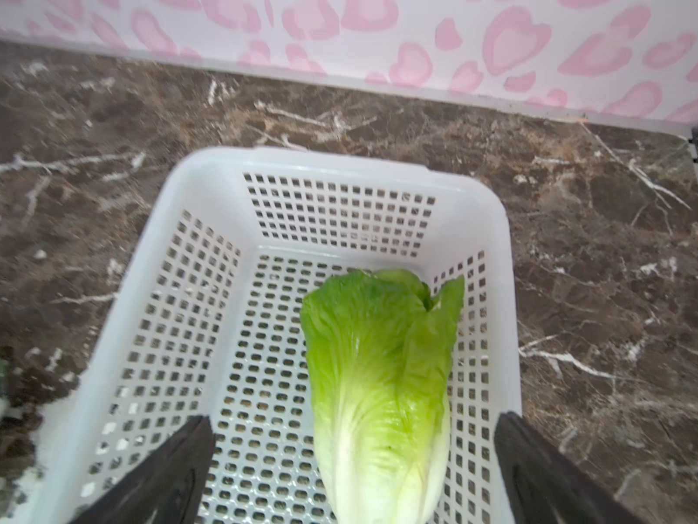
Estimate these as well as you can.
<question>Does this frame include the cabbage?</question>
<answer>yes</answer>
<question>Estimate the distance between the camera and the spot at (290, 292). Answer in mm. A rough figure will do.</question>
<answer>304 mm</answer>
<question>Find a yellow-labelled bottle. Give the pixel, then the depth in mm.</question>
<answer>not visible</answer>
